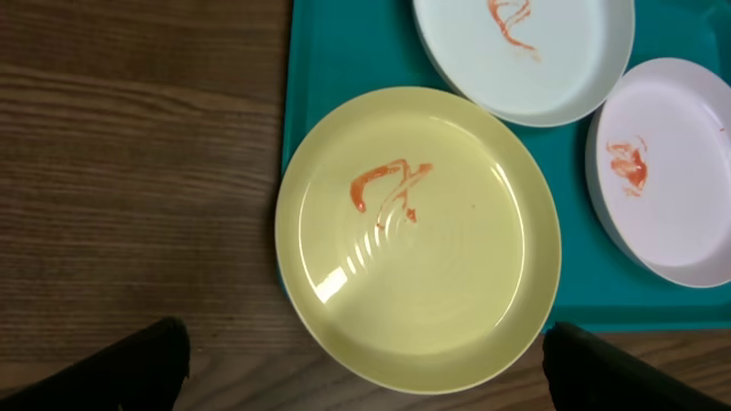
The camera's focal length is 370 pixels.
**Question:** How far up or down in the gripper frame must the TCP shift to be aligned with the turquoise tray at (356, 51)? No need to be exact. Write numbers in words.
**Answer:** Six centimetres up

**Question:** am i left of the yellow-green plate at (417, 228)
**Answer:** Yes

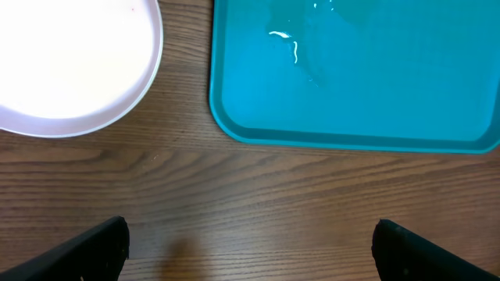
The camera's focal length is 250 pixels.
**Question:** How far up or down in the gripper frame must the TCP shift to be aligned with the turquoise tray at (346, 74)? No need to be exact. Write numbers in words.
**Answer:** One centimetre up

**Question:** am i left of the turquoise tray
**Answer:** Yes

